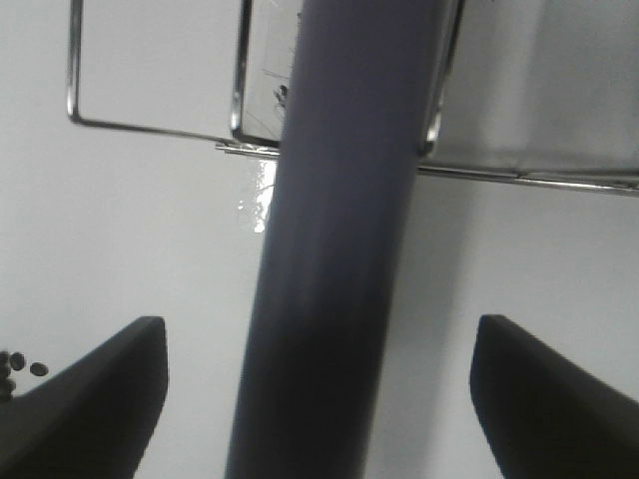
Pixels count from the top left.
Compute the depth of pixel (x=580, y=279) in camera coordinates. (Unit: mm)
190 millimeters.

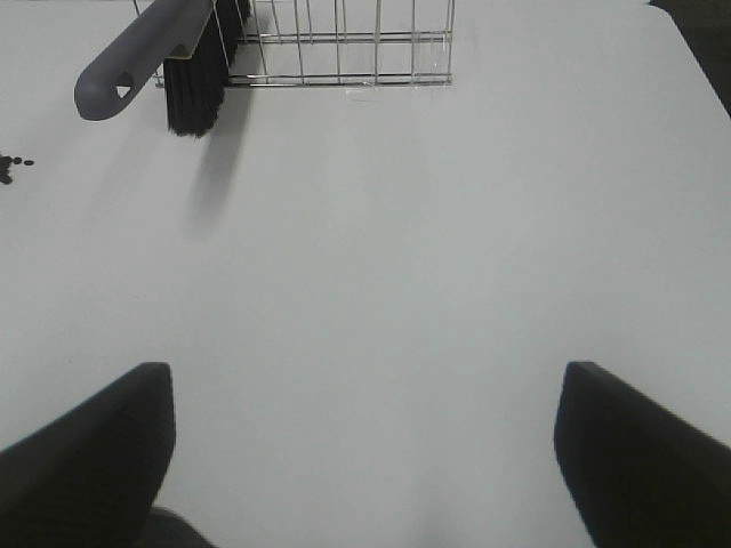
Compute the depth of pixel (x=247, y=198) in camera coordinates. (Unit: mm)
485 millimeters.

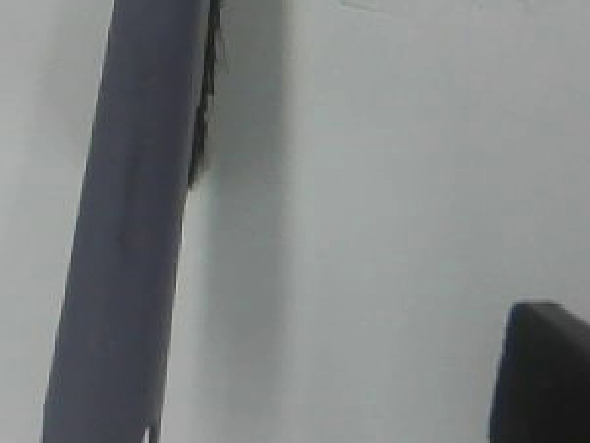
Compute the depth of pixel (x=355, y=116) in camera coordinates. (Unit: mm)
405 millimeters.

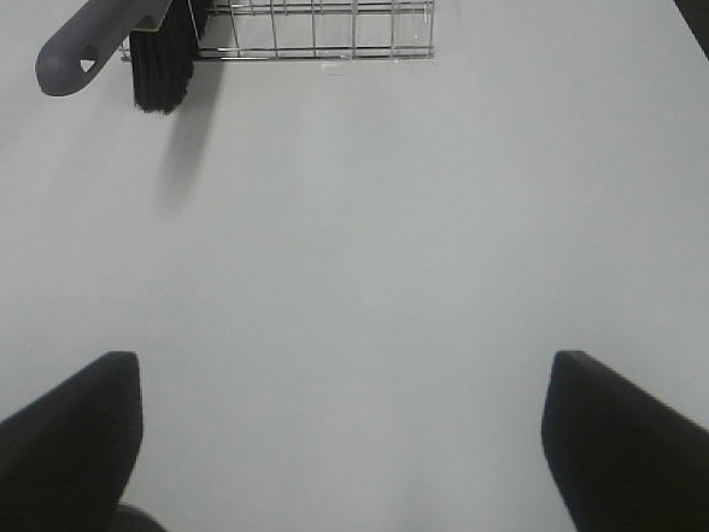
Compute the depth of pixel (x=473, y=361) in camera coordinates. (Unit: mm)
384 millimeters.

